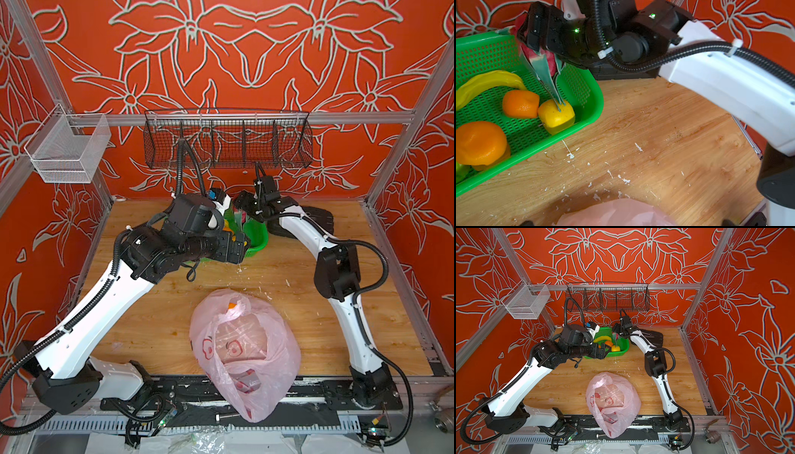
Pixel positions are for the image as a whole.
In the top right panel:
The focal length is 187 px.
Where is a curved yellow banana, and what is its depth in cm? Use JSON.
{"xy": [485, 84], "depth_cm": 41.4}
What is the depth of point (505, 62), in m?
0.446
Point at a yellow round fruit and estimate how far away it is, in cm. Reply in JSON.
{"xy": [557, 116], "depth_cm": 38.8}
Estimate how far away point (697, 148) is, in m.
0.559
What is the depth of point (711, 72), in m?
0.204
